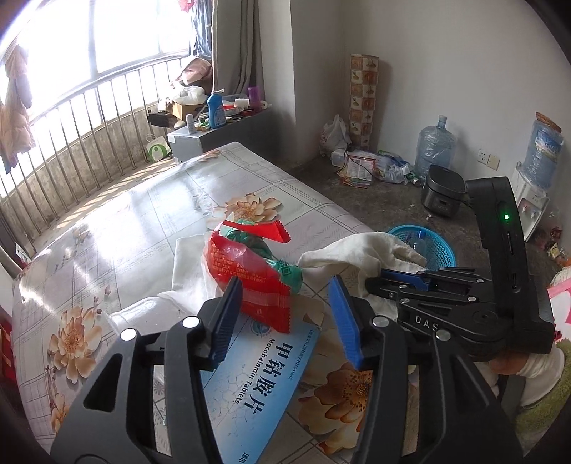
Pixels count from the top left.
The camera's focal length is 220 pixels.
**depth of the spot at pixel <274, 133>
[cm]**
135.2

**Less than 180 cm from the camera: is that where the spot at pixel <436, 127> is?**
yes

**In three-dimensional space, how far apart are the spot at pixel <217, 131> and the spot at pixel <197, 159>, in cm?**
60.1

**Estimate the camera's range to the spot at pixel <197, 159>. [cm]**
46.7

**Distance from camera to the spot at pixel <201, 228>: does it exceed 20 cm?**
yes

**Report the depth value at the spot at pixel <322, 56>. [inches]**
44.4

